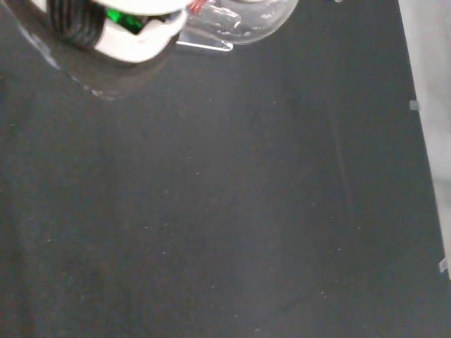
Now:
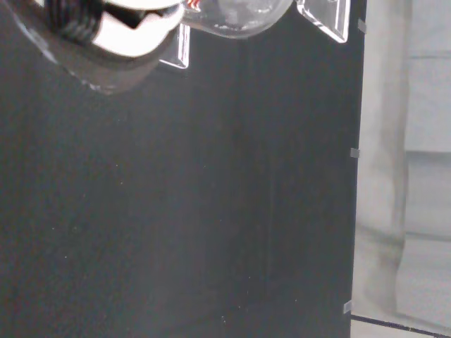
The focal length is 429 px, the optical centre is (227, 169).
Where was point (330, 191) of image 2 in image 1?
[398, 149]
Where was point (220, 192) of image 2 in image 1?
[291, 167]
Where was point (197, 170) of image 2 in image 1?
[264, 149]
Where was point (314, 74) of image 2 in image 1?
[354, 33]
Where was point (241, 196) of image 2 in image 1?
[311, 168]
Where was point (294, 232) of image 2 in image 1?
[372, 196]
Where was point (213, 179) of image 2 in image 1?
[280, 156]
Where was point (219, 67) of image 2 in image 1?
[261, 43]
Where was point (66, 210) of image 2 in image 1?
[153, 207]
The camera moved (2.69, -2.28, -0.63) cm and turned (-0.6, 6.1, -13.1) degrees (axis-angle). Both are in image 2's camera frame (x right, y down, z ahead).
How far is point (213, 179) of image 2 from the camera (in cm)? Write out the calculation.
Match in image 1: (280, 156)
Lens distortion: small
With the camera's turn undone = (280, 156) rotated by (0.6, -6.1, 13.1) degrees = (237, 159)
Shift in x = 237 - 213 = 24 px
Pixels from centre = 237 - 227 = 10 px
Depth = (focal length · move right - pixels from centre · move ahead) / shift = (429 · 2.69 - 10 · (-0.63)) / 24 = (1154.01 - (-6.3)) / 24 = 1160.31 / 24 = 48.3 cm
